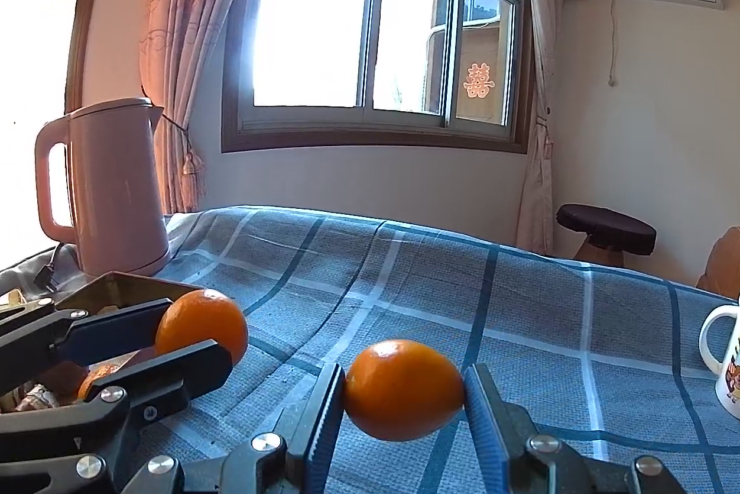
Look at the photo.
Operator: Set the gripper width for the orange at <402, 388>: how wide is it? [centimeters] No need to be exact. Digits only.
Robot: 4
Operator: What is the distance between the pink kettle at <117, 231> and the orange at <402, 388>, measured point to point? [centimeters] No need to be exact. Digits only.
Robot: 44
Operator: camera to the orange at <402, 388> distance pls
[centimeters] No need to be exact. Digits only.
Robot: 11
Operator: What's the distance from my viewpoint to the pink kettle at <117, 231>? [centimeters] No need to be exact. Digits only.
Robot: 35
